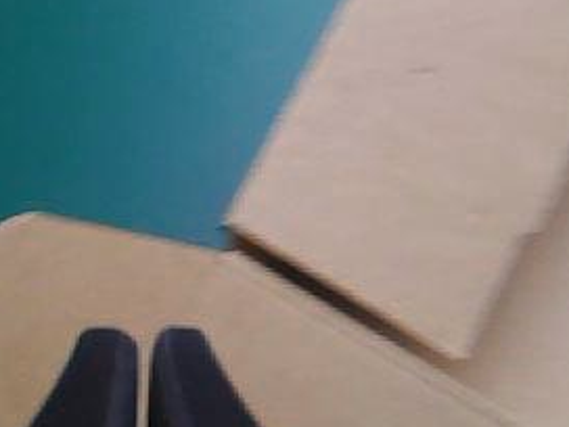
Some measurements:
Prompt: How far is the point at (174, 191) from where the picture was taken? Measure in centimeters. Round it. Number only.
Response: 53

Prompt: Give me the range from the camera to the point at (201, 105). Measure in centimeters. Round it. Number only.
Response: 56

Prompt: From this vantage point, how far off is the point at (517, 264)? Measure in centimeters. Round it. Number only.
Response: 50

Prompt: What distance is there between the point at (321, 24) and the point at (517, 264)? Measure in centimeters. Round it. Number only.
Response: 17

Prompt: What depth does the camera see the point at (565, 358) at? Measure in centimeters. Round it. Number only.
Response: 48

